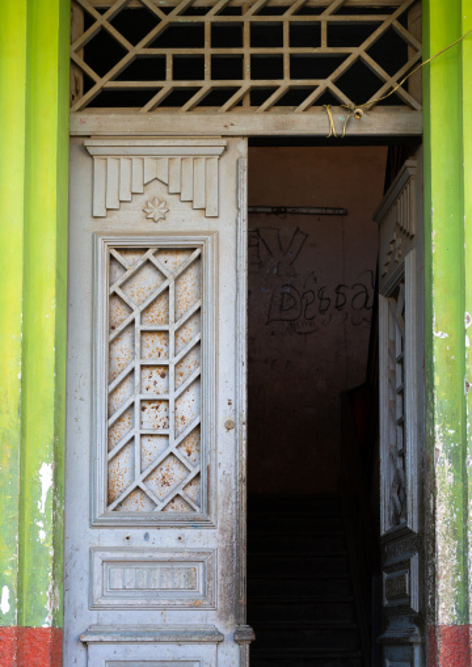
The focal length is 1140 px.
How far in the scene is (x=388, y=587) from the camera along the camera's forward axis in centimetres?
642

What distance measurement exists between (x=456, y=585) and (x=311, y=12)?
11.0 ft

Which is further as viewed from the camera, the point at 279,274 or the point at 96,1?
the point at 279,274

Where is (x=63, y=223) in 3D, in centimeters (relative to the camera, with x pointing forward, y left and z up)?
(596, 89, 57)

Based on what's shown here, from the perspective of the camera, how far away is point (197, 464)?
234 inches

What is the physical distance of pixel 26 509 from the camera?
18.2 feet

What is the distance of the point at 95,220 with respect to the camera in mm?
6131

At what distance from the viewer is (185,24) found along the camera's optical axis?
20.8ft

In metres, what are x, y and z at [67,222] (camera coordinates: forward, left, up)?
(6.07, 0.89, 0.59)

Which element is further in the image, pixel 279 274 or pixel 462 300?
pixel 279 274

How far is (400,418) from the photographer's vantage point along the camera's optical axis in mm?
6378

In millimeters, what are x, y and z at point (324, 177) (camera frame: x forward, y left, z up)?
(13344, -1029, 1813)

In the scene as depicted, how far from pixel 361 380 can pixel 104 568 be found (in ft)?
24.3

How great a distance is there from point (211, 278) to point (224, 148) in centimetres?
71

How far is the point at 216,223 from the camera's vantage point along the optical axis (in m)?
6.12

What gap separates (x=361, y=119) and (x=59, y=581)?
287cm

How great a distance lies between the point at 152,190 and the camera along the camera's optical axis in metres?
6.16

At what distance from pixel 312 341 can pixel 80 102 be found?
23.6 feet

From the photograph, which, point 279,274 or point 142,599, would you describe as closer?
point 142,599

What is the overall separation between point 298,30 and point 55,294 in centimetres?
219

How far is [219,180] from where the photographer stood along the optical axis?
6.17m
